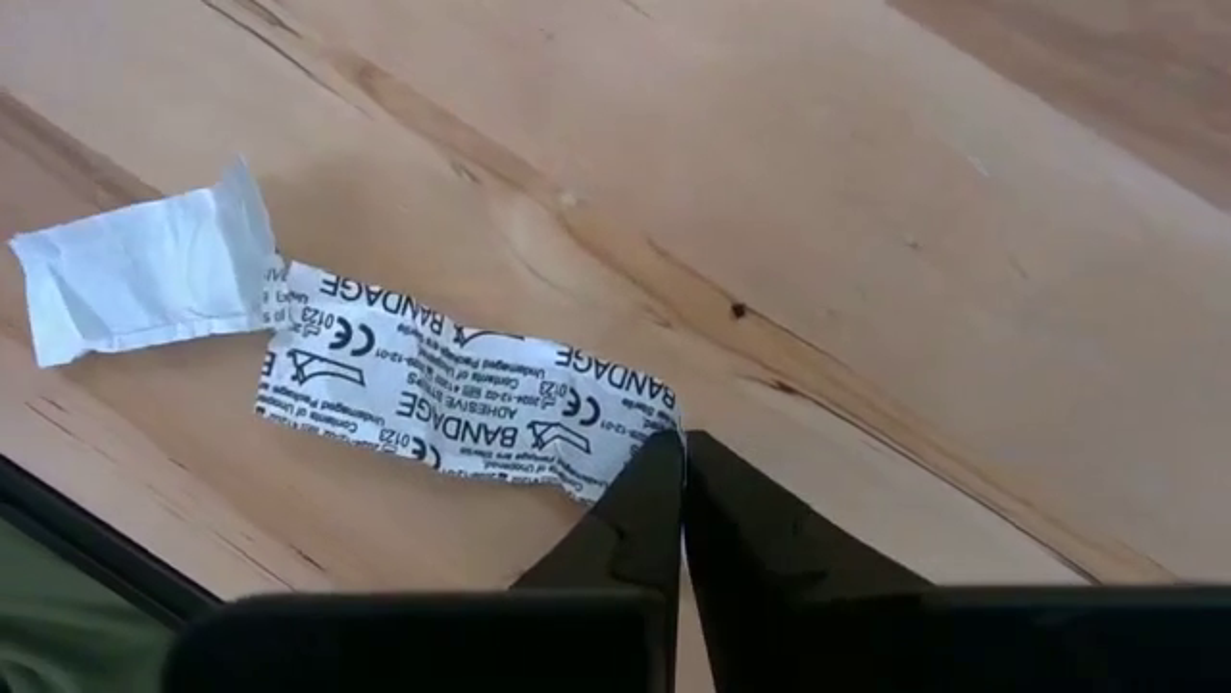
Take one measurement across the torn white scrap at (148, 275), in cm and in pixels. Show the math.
Actual span ≈ 2.6 cm
Edges: (129, 206), (167, 341)
Span in pixels = sqrt((167 - 129)^2 + (341 - 206)^2) = 140 px
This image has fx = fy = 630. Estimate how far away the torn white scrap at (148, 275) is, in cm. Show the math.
Depth = focal length * actual span / span in pixels = 630 * 2.6 / 140 = 11.7 cm
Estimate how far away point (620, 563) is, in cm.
6.2
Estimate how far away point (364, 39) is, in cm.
9.9
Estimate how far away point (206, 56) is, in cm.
10.7
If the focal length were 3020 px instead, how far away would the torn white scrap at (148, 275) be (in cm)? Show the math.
Depth = focal length * actual span / span in pixels = 3020 * 2.6 / 140 = 56.1 cm
